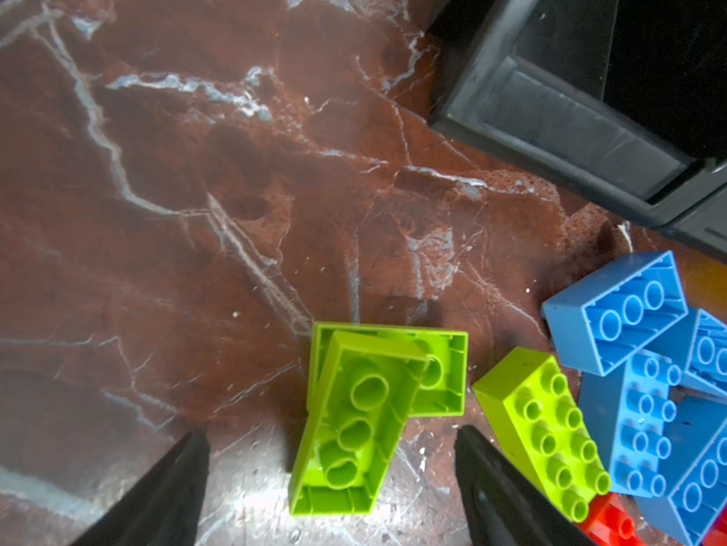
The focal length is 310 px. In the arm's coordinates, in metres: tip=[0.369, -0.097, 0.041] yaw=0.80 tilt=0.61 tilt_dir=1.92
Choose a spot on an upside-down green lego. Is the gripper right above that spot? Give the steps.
Upside-down green lego: pixel (347, 424)
Spot straight below the gripper: (323, 430)
Error right in the picture ≈ 0.008 m
Error up in the picture ≈ 0.002 m
Picture right, in the arm's axes = (cos(yaw), sin(yaw)) = (cos(0.80), sin(0.80)) = (0.697, 0.717)
Picture up, in the arm's axes = (-sin(yaw), cos(yaw)) = (-0.717, 0.697)
Move = error right × picture right + error up × picture up = 0.008 × (0.697, 0.717) + 0.002 × (-0.717, 0.697) = (0.004, 0.007) m
New position = tip + move = (0.369, -0.097) + (0.004, 0.007) = (0.373, -0.090) m
Distance to move = √(0.004² + 0.007²) = 0.008 m
Lined up (within 0.02 m)? 0.008 < 0.02, so yes
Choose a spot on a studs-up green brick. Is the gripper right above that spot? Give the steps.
Studs-up green brick: pixel (547, 434)
Spot straight below the gripper: (323, 430)
Error right in the picture ≈ 0.093 m
Error up in the picture ≈ -0.011 m
Picture right, in the arm's axes = (cos(yaw), sin(yaw)) = (cos(0.80), sin(0.80)) = (0.697, 0.717)
Picture up, in the arm's axes = (-sin(yaw), cos(yaw)) = (-0.717, 0.697)
Move = error right × picture right + error up × picture up = 0.093 × (0.697, 0.717) + (-0.011) × (-0.717, 0.697) = (0.073, 0.059) m
New position = tip + move = (0.369, -0.097) + (0.073, 0.059) = (0.442, -0.038) m
Distance to move = √(0.073² + 0.059²) = 0.094 m
Lined up (within 0.02 m)? 0.094 ≥ 0.02, so no
